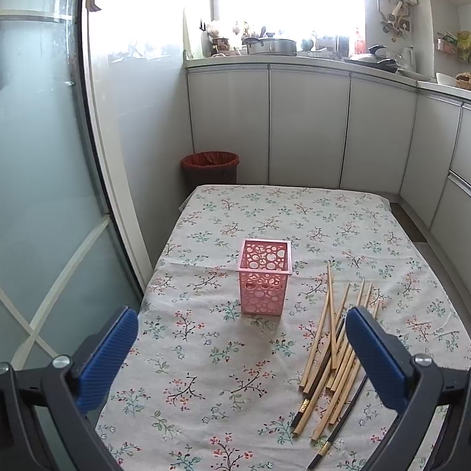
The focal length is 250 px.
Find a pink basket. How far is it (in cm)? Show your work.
Position in the image: (263, 260)
Endpoints: (262, 313), (266, 240)
Apparent span = sqrt((266 - 262)**2 + (313 - 240)**2) = 73 px
Physical span ~ 11.8 cm
Distance = focal length * physical span / apparent span = 250 * 11.8 / 73 = 40.4 cm
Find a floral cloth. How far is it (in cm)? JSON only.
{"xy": [203, 401], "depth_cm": 26.7}
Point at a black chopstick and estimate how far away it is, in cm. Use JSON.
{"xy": [357, 394], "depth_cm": 25.8}
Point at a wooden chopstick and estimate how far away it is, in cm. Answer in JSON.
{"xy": [324, 312], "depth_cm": 38.1}
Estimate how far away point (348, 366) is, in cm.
29.3
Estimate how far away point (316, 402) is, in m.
0.260
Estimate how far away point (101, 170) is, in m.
0.353
